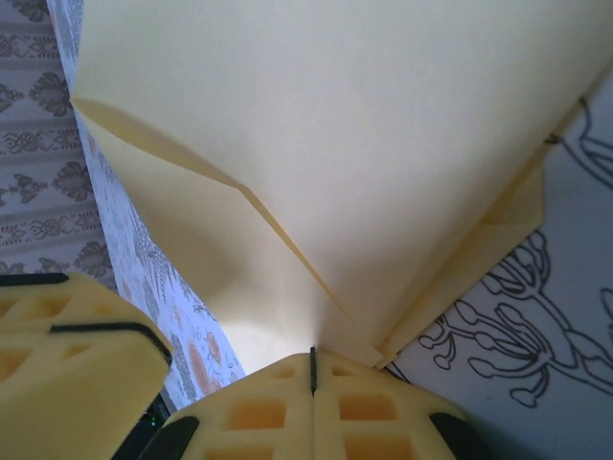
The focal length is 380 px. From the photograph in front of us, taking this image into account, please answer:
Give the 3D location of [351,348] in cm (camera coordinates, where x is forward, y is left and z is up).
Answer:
(8.3, -0.9, -2.6)

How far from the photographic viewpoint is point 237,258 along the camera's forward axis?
97 mm

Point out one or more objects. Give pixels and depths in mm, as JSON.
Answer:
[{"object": "layered paper", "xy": [335, 125], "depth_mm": 62}]

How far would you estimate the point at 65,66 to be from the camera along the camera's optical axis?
1.756 ft

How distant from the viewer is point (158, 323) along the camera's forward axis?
1.117 ft

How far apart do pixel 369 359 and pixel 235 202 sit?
47 mm

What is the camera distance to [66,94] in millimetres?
615

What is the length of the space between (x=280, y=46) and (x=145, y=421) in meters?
0.50

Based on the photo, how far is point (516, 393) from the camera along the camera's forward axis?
55mm

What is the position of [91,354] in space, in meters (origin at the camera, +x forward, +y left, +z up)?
(0.079, 0.046, -0.026)

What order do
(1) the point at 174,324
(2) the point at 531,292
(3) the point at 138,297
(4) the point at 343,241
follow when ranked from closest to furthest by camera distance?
(2) the point at 531,292 < (4) the point at 343,241 < (1) the point at 174,324 < (3) the point at 138,297

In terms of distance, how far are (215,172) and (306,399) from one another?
0.184 ft

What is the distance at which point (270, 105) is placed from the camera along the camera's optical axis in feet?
0.24

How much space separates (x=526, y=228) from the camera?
1.90 inches

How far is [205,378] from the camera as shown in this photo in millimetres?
229

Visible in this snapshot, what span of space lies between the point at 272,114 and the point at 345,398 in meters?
0.06

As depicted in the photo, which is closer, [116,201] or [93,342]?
[93,342]

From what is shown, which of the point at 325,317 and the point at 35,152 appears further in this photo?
the point at 35,152
